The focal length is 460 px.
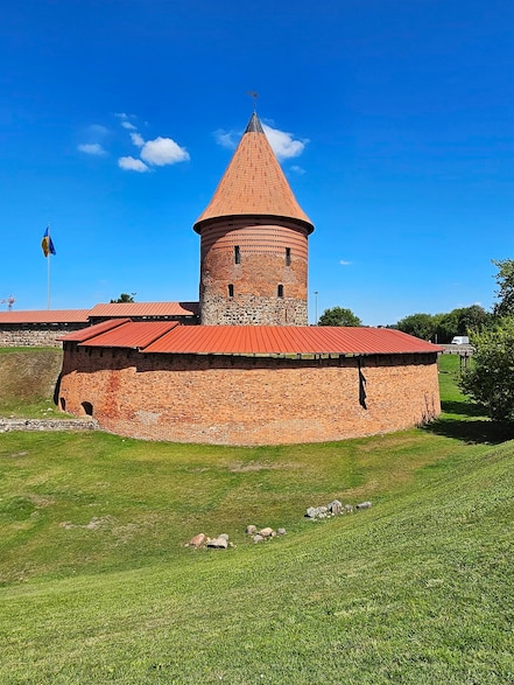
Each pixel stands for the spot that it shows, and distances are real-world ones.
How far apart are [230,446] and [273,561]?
30.2ft

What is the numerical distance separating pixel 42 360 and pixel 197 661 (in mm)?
23899

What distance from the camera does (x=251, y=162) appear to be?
22164mm

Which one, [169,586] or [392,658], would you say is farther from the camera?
[169,586]

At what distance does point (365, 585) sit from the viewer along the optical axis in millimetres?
4475

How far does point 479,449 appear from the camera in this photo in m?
14.2

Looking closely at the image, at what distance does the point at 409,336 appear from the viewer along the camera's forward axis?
20.8 meters

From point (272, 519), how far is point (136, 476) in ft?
15.3

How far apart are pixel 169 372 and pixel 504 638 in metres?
13.7

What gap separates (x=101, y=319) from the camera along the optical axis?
2933cm

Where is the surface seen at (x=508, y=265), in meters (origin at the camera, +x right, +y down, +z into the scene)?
(13.08, -4.01, 23.89)

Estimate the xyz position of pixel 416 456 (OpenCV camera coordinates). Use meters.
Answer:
(4.86, 3.47, 14.06)

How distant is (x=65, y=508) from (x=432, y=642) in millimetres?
9004

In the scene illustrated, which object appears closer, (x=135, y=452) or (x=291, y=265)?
(x=135, y=452)

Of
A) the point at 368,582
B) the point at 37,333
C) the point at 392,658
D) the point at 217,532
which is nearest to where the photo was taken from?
the point at 392,658

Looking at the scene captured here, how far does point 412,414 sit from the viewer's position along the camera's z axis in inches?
713

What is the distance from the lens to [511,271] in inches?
938

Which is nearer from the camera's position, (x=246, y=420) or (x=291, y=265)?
(x=246, y=420)

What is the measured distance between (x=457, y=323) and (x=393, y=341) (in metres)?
64.4

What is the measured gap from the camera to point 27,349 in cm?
2988

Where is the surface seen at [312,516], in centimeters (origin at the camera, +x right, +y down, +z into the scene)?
(113, 351, 936)

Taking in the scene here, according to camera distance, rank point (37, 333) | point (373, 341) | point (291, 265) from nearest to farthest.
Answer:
point (373, 341)
point (291, 265)
point (37, 333)

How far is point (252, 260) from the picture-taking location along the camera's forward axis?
2047 centimetres
